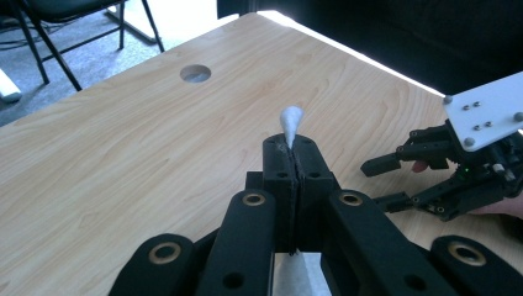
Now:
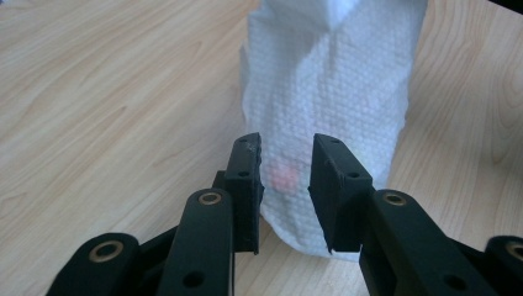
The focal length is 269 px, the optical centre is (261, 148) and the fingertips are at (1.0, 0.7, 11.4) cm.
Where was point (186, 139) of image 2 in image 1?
[208, 184]
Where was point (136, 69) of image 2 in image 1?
[178, 133]
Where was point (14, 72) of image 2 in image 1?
[97, 130]
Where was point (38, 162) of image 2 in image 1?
[108, 192]
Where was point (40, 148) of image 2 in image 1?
[110, 183]
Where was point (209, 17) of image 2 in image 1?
[231, 99]
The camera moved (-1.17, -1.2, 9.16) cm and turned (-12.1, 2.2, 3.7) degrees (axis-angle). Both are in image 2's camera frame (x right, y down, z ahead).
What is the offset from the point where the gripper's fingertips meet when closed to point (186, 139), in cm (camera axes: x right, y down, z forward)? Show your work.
In image 1: (208, 184)
Lens distortion: small
With the camera's turn undone = (208, 184) rotated by (12.1, -2.2, -3.7) degrees = (198, 131)
Parallax in x = 198 - 186 = 12 px
Pixels from centre = 198 - 261 = -63 px
Depth = (focal length * move right - pixels from centre * move ahead) / parallax = (269 * (-1.17) - (-63) * 9.16) / 12 = (-314.73 - (-577.08)) / 12 = 262.35 / 12 = 21.9 cm
Right of the camera = (x - centre x) * depth / focal length = (186 - 261) * 21.9 / 269 = -6.1 cm
Down from the camera = (y - centre y) * depth / focal length = (139 - 148) * 21.9 / 269 = -0.7 cm
From the fingertips = (right, down, depth) - fingertips = (-6.1, -0.7, 21.9) - (1.0, 0.7, 11.4) = (-7.1, -1.4, 10.5) cm
Between the fingers? no
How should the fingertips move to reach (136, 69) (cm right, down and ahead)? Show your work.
In image 1: (178, 133)
Lens distortion: small
With the camera's turn undone = (178, 133) rotated by (12.1, -2.2, -3.7) degrees = (161, 80)
Parallax in x = 161 - 136 = 25 px
Pixels from centre = 161 - 261 = -100 px
Depth = (focal length * move right - pixels from centre * move ahead) / parallax = (269 * (-1.17) - (-100) * 9.16) / 25 = (-314.73 - (-916)) / 25 = 601.27 / 25 = 24.1 cm
Right of the camera ≈ -11.3 cm
Down from the camera ≈ -7.1 cm
From the fingertips = (right, down, depth) - fingertips = (-11.3, -7.1, 24.1) - (1.0, 0.7, 11.4) = (-12.3, -7.8, 12.7) cm
Between the fingers? no
